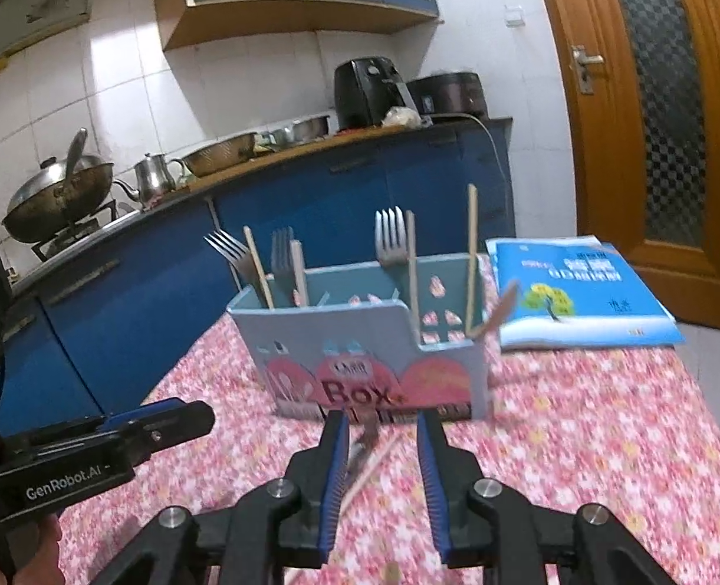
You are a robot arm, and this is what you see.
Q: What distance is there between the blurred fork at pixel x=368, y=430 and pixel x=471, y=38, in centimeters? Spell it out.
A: One hundred sixty-four centimetres.
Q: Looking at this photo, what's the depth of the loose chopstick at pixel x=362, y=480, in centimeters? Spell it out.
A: Twenty-two centimetres.
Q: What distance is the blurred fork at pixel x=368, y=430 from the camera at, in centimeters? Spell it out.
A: Twenty-seven centimetres.
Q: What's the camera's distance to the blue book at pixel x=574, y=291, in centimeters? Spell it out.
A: Thirty-seven centimetres.
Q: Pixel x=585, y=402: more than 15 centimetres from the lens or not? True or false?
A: True.
